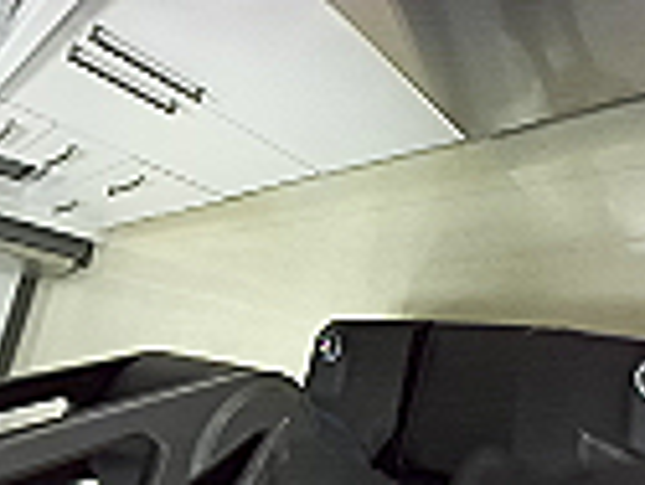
Prompt: At what distance from the camera does the spot at pixel (131,95) appear (centimeters)? Say it as you would aloud.
Response: One hundred six centimetres

Prompt: At what distance from the camera does the spot at pixel (79,157) appear (centimeters)? Say it as you would aloud.
Response: One hundred fifty-seven centimetres

Prompt: At what distance from the camera does the spot at pixel (337,105) appear (centimeters)? Say it as you would aloud.
Response: One hundred centimetres

Prompt: At what distance from the camera does the spot at pixel (301,286) appear (centimeters)? Say it as you would aloud.
Response: One hundred forty-two centimetres

Prompt: At what distance from the camera does the spot at pixel (281,121) appear (centimeters)? Say it as you would aloud.
Response: One hundred eleven centimetres

Prompt: At what distance from the camera does the spot at pixel (399,59) appear (centimeters)? Say it as you would aloud.
Response: Eighty-three centimetres

Prompt: Looking at this photo, what's the depth of the spot at pixel (565,306) (centimeters)? Say it as you would aloud.
Response: Eighty-eight centimetres

